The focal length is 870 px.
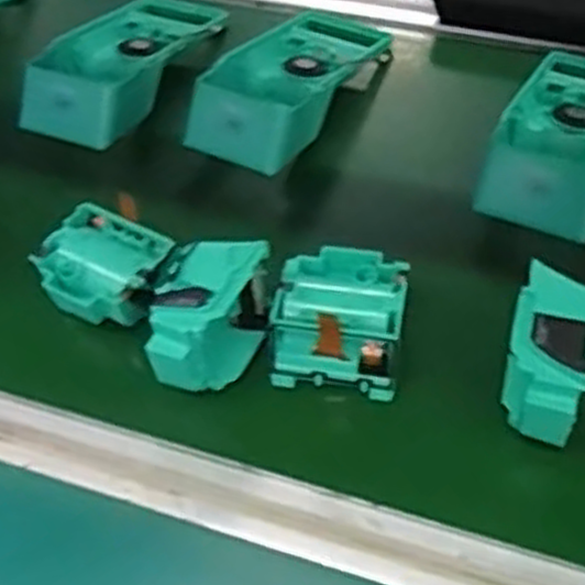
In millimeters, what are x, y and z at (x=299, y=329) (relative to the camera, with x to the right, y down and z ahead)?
(4, 21, 508)

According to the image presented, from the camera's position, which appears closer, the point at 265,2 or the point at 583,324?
the point at 583,324

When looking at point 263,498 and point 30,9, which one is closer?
point 263,498

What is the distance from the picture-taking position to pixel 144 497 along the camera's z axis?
1.570 feet

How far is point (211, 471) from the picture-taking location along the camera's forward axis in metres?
0.482

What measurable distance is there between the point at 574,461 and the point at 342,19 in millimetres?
415

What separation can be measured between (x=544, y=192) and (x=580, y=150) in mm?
67

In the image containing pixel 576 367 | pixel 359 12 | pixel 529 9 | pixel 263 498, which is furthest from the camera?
pixel 359 12

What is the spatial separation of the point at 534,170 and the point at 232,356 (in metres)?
0.220

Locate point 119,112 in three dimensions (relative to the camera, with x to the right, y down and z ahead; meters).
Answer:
(-0.124, -0.129, 0.629)

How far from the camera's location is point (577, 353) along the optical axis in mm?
431

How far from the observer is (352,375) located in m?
0.504

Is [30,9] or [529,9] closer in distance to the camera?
[529,9]

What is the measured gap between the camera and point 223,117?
1.963 feet

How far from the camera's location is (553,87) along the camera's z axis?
2.064 feet

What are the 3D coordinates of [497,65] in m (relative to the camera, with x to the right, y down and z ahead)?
(0.161, -0.179, 0.679)

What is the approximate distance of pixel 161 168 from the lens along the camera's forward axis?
64.2cm

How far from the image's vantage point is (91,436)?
498 millimetres

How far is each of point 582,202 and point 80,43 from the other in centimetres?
40.0

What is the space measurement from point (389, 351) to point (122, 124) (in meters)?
0.272

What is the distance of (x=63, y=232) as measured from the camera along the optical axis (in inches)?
21.82

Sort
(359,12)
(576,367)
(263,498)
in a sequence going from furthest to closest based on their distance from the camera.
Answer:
(359,12), (263,498), (576,367)

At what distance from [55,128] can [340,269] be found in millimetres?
258
